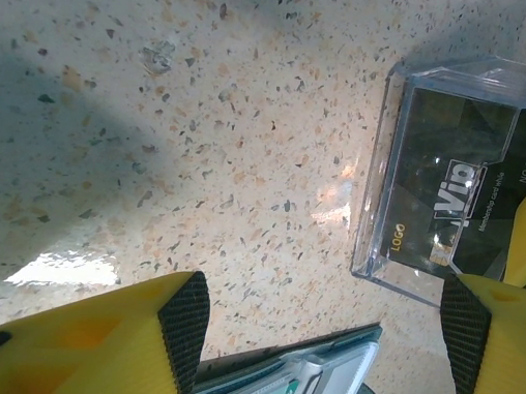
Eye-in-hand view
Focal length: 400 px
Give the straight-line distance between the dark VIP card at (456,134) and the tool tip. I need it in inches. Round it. 4in
